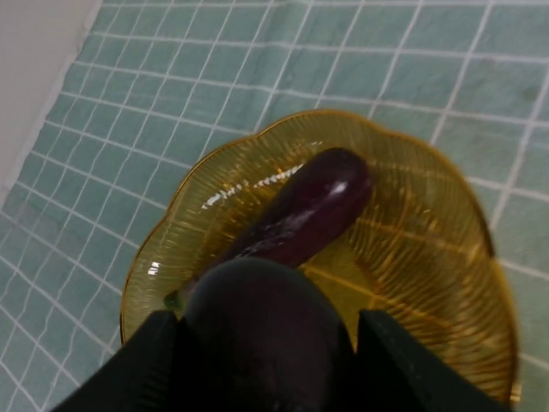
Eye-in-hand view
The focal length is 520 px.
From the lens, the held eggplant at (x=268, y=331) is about 4 inches away.
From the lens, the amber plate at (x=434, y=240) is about 11 inches away.
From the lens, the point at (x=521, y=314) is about 10 inches away.
